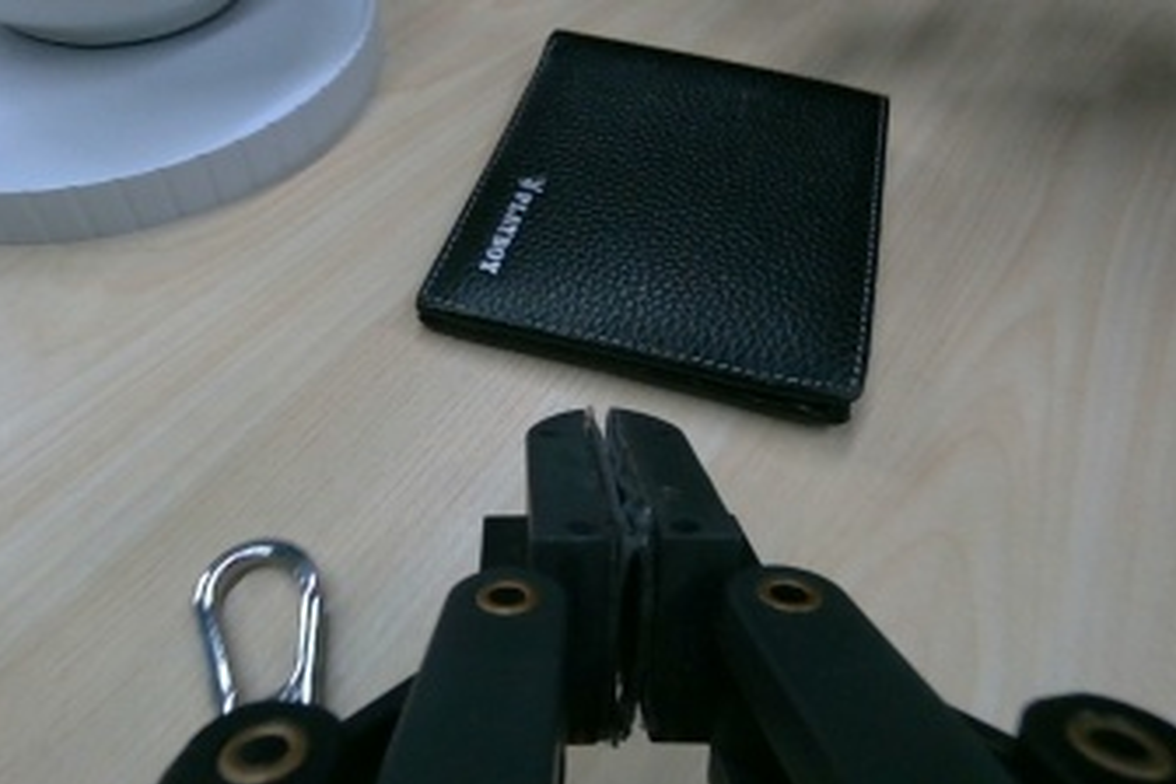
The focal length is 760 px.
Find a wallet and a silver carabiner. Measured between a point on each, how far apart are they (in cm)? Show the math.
Wallet: at (659, 253), depth ≈ 17.7 cm
Silver carabiner: at (267, 551), depth ≈ 14.0 cm
Difference in the image plane ≈ 10.0 cm
Depth difference = 17.7 − 14.0 = 3.7 cm
Distance = √(difference in the image plane² + depth difference²) = √(10.0² + 3.7²) = 10.7 cm
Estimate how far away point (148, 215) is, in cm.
18.8
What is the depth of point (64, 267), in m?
0.181
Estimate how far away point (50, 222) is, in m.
0.181
